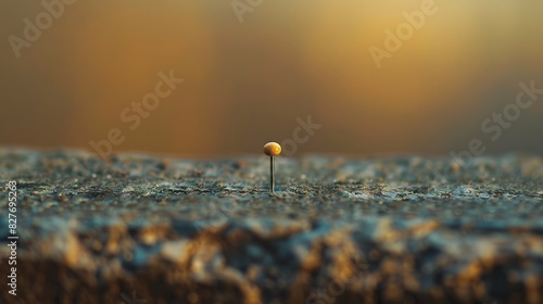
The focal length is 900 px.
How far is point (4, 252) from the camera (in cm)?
28.2
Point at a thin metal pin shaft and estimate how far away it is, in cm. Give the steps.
Position in the image: (273, 174)
Edges: (272, 156), (273, 193)
Size in pixels = sqrt((273 - 272)^2 + (193 - 156)^2) = 37 px
Real size ≈ 1.4 cm
Distance from the camera = focal length * real size / size in pixels = 900 * 1.4 / 37 = 34.1 cm
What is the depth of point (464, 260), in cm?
26.5
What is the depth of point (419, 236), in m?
0.273
